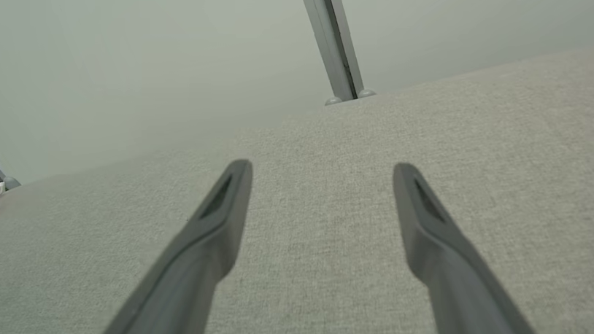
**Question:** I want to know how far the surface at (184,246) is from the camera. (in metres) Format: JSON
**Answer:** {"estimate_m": 0.078}

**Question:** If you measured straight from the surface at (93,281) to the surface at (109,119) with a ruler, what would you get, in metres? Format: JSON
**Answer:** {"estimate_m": 0.674}

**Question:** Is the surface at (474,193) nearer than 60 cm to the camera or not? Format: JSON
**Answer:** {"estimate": true}

